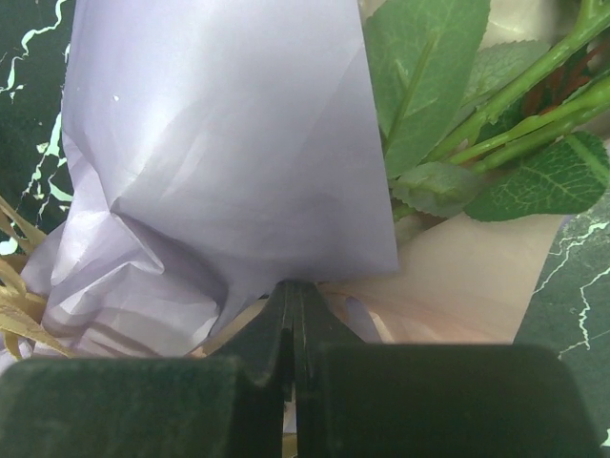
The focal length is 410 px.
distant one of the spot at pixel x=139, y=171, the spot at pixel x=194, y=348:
the spot at pixel x=194, y=348
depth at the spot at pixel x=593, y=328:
13cm
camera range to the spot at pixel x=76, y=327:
12cm
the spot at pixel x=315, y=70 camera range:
8cm
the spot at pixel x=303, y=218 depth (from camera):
10cm
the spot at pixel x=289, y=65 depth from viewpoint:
8cm
